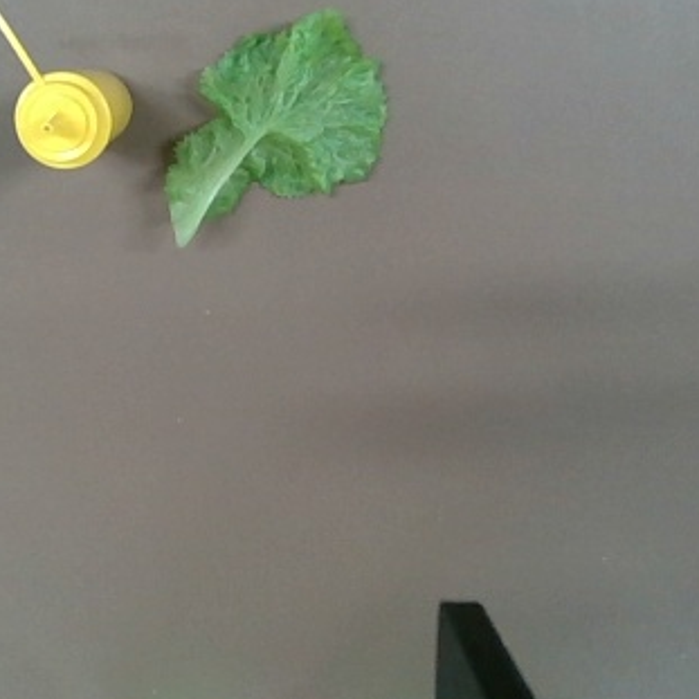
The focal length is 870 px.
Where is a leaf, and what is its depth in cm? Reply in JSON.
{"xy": [300, 97], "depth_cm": 55.2}
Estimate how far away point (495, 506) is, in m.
0.65
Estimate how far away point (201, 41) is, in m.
0.56
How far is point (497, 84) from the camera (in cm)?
57.3
